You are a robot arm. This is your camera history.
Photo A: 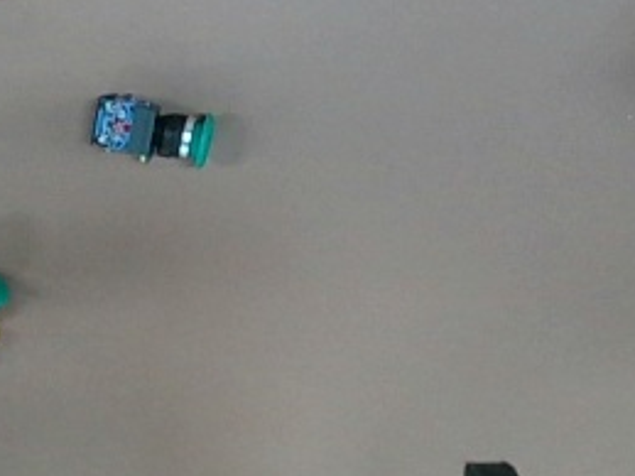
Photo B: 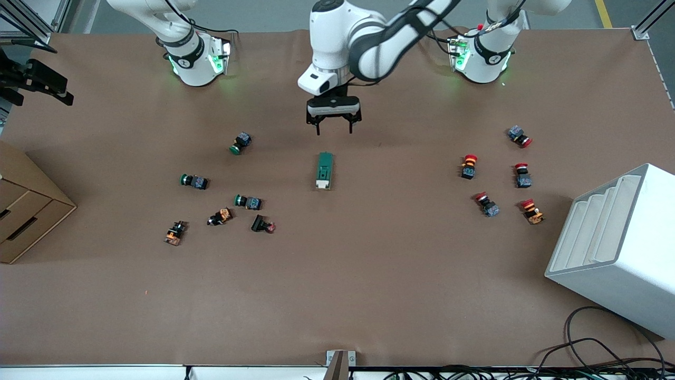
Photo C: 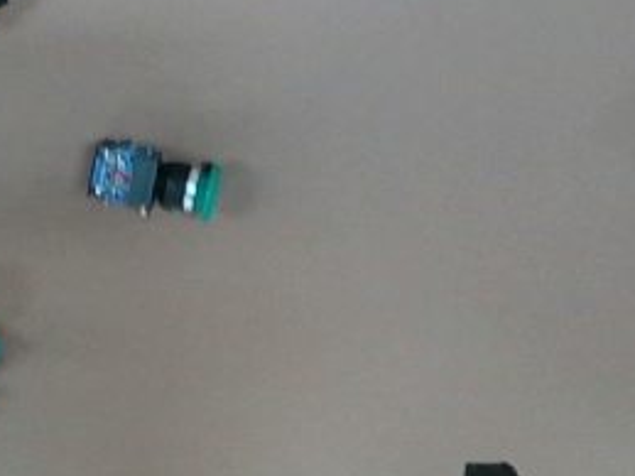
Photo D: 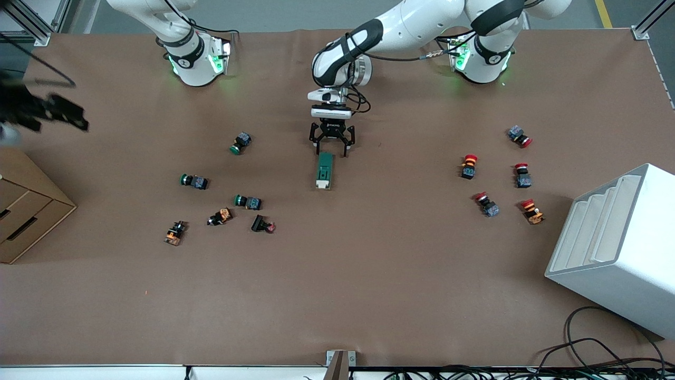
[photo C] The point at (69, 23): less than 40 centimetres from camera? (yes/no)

No

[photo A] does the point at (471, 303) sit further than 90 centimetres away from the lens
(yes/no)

No

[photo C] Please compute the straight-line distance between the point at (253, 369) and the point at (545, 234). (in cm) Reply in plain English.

The estimated distance from the point at (545, 234) to the point at (253, 369) is 21.3 centimetres.

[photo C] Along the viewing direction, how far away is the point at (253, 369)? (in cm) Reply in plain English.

The point at (253, 369) sits 65.3 centimetres from the camera.

